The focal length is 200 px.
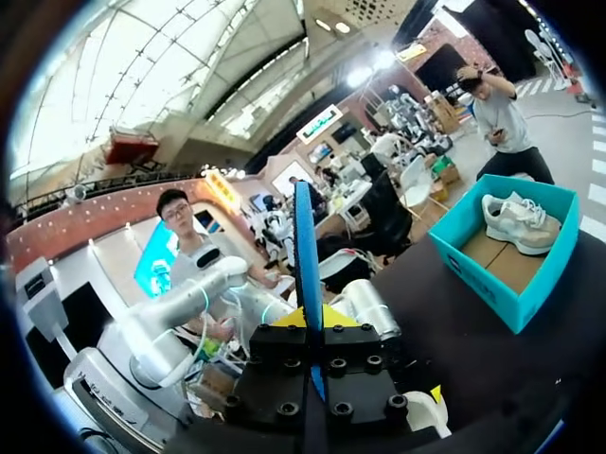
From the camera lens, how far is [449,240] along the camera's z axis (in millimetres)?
521

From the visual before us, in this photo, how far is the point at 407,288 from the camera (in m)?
0.607

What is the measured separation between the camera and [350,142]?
5.687 m

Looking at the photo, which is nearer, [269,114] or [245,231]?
[245,231]

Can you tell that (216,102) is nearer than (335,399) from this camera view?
No

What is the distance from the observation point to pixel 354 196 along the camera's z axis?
8.179 ft

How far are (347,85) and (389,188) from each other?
17.557 feet

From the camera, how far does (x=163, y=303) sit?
0.341 meters

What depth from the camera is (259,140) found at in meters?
6.389

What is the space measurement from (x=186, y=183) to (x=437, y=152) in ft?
18.726

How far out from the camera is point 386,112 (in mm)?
4801

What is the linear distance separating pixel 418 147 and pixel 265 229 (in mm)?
3625

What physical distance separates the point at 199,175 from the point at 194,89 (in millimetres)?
2622

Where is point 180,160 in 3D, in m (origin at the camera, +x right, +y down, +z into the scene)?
(-3.893, -2.075, 4.468)

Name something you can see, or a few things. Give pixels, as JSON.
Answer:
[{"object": "insole", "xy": [305, 236]}]

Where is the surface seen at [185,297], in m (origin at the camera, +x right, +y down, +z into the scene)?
(-0.327, 0.162, 0.400)

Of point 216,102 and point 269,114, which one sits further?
point 269,114

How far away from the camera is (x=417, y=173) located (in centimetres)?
167.6
